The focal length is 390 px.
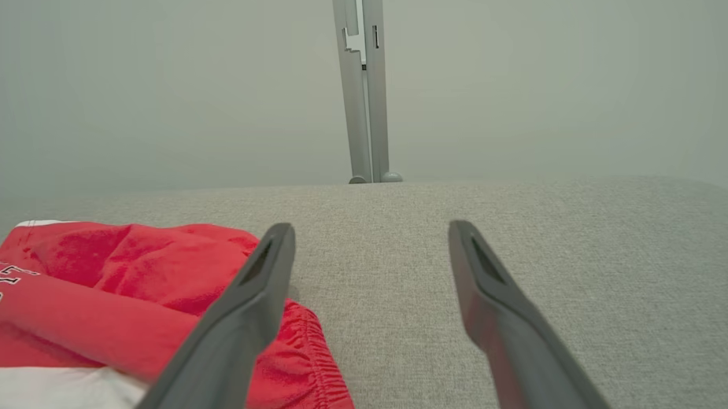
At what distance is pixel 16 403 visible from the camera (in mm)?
193

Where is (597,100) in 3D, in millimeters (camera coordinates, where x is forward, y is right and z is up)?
(648, 391, 174)

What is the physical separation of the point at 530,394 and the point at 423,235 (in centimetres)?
27.6

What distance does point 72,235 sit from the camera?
287 millimetres

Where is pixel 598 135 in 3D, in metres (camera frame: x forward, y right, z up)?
(0.677, 0.409, 0.120)

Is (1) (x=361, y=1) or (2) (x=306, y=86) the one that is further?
(2) (x=306, y=86)

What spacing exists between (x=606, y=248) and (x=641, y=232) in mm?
45

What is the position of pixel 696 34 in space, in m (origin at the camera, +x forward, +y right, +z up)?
(0.580, 0.507, 0.260)

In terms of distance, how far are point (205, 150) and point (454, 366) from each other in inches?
26.75

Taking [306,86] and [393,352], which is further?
[306,86]

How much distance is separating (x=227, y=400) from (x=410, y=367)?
177 mm

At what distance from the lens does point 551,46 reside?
61.7cm

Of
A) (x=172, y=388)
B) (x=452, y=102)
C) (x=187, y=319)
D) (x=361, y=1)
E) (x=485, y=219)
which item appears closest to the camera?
(x=172, y=388)

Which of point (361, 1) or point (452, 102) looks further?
point (452, 102)

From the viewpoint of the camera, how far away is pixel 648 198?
384 mm

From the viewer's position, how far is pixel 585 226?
13.47 inches

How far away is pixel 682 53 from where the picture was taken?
0.596 metres

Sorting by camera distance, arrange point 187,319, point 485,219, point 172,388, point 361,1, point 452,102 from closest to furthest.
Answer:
point 172,388 → point 187,319 → point 485,219 → point 361,1 → point 452,102

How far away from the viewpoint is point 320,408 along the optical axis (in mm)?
169

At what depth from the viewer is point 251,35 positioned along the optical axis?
2.122 ft

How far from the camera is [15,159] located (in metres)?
0.809

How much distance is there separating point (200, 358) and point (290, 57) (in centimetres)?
66.2

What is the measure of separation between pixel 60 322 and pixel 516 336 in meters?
0.239
